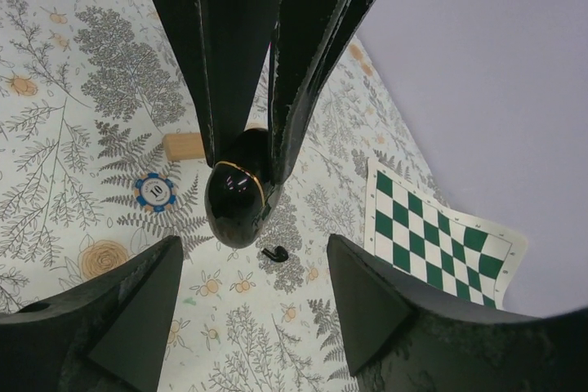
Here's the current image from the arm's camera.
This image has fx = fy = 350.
| fingertips to the glossy black oval charging case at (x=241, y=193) | 27 millimeters |
